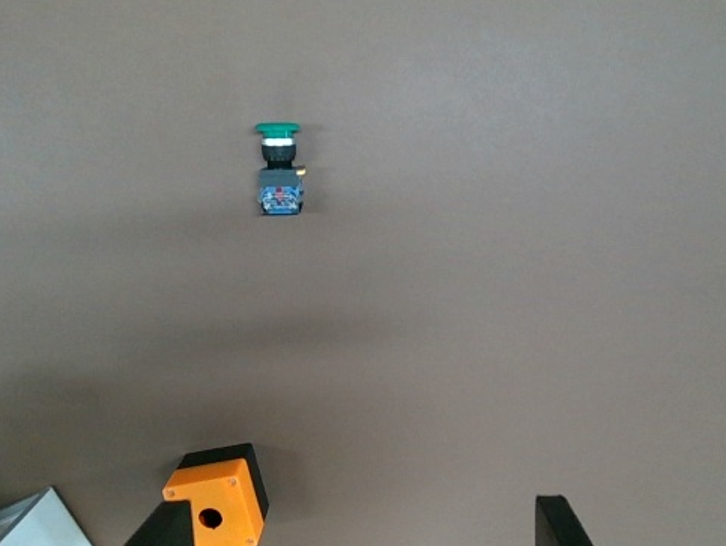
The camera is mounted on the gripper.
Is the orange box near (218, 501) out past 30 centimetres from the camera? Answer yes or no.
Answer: Yes.
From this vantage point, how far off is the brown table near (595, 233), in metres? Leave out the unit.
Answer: 0.541
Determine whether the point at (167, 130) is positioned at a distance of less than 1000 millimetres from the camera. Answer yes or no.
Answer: Yes.
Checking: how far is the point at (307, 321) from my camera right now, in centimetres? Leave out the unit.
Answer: 56.9
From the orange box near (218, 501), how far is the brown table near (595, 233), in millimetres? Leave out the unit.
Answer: 434
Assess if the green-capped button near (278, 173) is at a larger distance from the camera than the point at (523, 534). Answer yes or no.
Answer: No.
